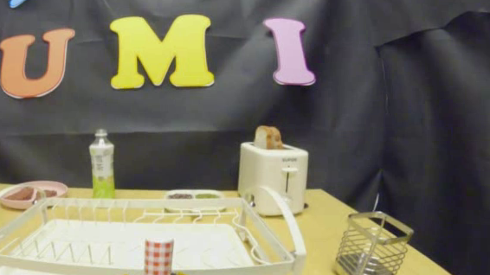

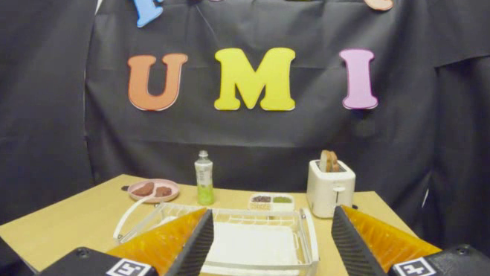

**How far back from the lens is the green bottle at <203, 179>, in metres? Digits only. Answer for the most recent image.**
0.785

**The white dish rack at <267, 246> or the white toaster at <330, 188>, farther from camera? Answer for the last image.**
white toaster

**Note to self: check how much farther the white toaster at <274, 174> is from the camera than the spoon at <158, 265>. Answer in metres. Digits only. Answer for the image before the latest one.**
0.503

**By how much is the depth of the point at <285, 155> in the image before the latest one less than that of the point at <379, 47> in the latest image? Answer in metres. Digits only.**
0.285

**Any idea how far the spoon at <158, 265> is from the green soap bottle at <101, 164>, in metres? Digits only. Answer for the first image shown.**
0.559

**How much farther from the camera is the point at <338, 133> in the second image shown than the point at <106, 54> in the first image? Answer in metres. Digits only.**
0.157

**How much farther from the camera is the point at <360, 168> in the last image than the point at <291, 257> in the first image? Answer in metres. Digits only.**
0.704

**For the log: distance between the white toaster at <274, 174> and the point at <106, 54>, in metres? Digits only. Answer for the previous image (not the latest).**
0.698

